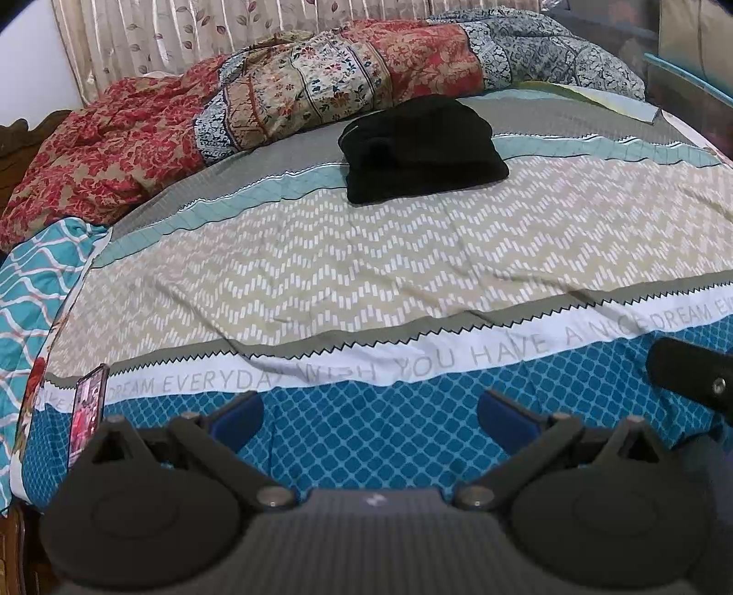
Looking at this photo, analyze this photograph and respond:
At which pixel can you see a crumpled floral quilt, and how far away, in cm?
(275, 96), 56.8 cm

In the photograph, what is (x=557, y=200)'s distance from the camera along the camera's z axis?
0.354m

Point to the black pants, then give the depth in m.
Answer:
(423,148), 0.392 m

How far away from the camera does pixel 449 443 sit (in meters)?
0.216

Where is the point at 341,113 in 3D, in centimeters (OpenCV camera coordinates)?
(-7.2, -41.8, 61.3)

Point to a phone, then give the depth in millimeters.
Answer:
[87,408], 287 millimeters

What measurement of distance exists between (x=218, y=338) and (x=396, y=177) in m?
0.281

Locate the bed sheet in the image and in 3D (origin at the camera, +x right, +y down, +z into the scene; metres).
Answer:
[367,256], at (-0.010, -0.064, 0.360)

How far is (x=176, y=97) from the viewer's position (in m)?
0.704

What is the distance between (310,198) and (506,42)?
0.633 metres

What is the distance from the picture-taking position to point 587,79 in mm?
556

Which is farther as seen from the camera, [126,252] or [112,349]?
[126,252]

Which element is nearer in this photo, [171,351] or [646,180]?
[171,351]

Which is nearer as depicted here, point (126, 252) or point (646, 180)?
point (646, 180)

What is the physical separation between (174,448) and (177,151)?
2.385 ft

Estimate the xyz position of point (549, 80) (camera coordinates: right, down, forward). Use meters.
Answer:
(0.412, -0.562, 0.593)

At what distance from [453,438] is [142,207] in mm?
734

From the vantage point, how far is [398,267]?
34.2cm

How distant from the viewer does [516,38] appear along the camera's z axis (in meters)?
0.568

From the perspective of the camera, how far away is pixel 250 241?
41.5 centimetres

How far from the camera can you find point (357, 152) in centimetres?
39.4
